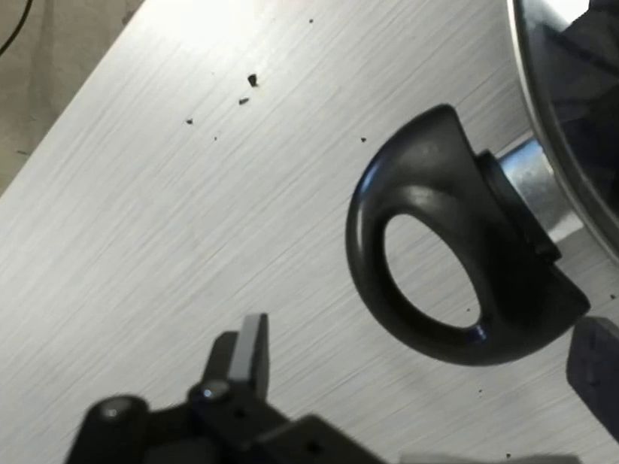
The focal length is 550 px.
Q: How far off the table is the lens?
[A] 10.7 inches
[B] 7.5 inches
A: A
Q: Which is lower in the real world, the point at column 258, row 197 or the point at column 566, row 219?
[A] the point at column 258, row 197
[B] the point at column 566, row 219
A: A
